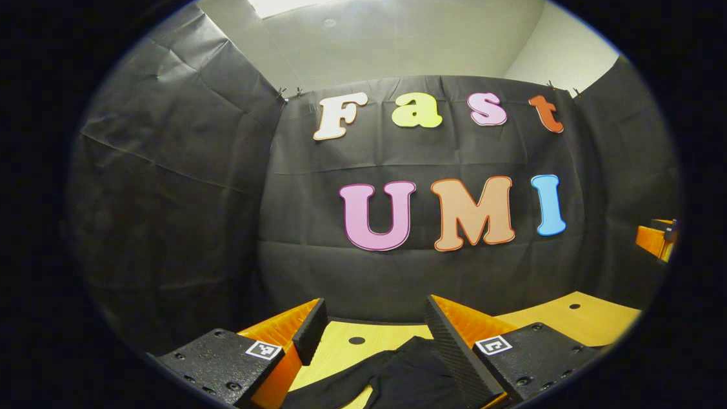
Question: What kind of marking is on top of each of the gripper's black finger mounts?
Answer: Each has a small square black-and-white marker, like a printed code tag.

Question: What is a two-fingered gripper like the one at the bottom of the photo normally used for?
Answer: It is used for grasping and holding objects.

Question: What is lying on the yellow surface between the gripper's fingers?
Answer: A piece of black fabric

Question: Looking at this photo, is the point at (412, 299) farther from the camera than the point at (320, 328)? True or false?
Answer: True

